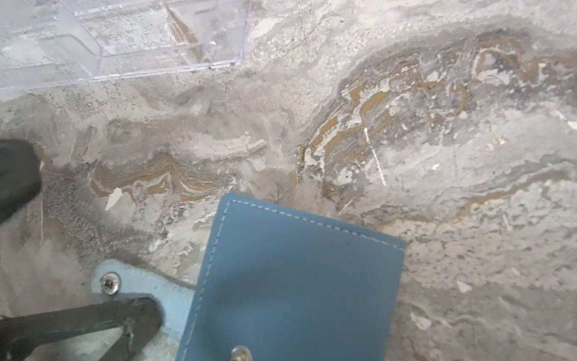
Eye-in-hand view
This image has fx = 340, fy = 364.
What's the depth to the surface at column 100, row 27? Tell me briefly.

Depth: 22.0 cm.

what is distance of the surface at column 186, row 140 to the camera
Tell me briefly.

It's 17.7 cm away.

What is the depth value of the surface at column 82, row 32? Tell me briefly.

About 22.4 cm from the camera.

